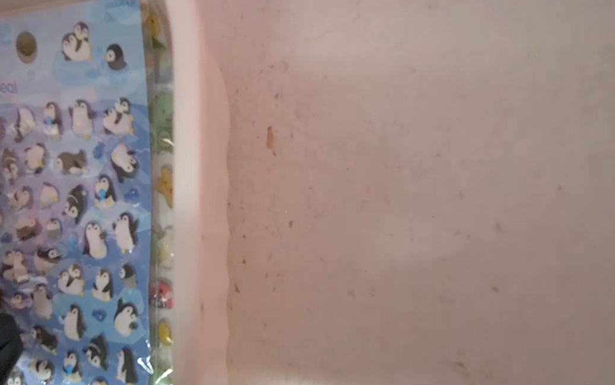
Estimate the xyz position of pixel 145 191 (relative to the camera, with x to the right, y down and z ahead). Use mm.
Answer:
(-59, 0, 136)

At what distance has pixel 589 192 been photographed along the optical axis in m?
0.133

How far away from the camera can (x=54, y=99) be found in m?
0.135

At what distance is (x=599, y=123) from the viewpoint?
0.134m

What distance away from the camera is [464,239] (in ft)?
0.444

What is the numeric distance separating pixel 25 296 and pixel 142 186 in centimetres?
7.0

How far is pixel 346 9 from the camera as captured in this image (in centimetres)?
13.9

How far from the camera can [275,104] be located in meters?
0.140

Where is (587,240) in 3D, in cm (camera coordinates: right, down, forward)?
(7.4, 1.3, 13.3)

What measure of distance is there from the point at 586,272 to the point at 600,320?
0.49 inches

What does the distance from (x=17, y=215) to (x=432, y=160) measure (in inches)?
6.11

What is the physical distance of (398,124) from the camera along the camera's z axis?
0.451 feet

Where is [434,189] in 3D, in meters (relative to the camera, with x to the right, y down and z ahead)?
(0.036, -0.001, 0.136)

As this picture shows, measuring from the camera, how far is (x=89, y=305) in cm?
14.0

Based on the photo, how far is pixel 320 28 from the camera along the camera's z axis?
0.140 m

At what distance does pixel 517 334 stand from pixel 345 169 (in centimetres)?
6.6

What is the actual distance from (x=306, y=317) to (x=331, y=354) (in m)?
0.014

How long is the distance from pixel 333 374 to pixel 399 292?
0.033m
